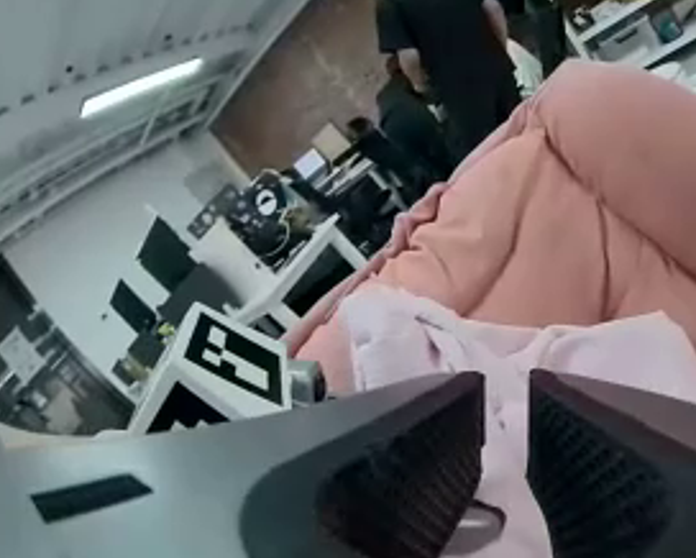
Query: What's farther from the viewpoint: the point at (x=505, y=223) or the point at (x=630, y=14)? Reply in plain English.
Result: I think the point at (x=630, y=14).
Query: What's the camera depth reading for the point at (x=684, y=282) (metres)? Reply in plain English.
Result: It's roughly 0.31 metres from the lens.
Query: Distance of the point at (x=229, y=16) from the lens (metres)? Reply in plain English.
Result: The camera is 3.78 metres from the point at (x=229, y=16).
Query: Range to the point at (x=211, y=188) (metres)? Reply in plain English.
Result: Its depth is about 5.41 metres.
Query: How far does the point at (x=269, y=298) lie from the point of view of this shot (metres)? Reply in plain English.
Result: The depth is 1.74 metres.
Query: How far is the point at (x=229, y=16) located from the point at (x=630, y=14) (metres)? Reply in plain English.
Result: My estimate is 4.05 metres.
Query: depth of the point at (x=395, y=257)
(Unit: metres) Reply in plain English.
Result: About 0.42 metres.
